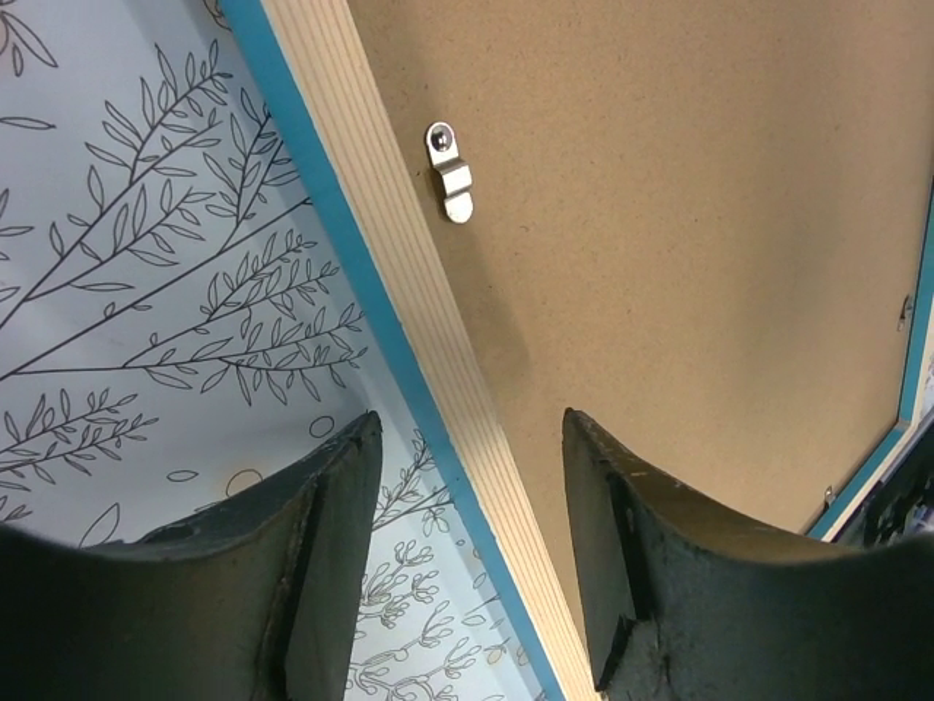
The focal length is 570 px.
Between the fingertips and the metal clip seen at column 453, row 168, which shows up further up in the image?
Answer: The metal clip seen at column 453, row 168.
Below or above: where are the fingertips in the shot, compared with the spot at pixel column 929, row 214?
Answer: Below.
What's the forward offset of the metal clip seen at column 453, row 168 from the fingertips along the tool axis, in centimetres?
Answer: 3.3 cm.
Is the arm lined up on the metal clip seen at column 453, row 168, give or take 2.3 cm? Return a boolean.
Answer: false
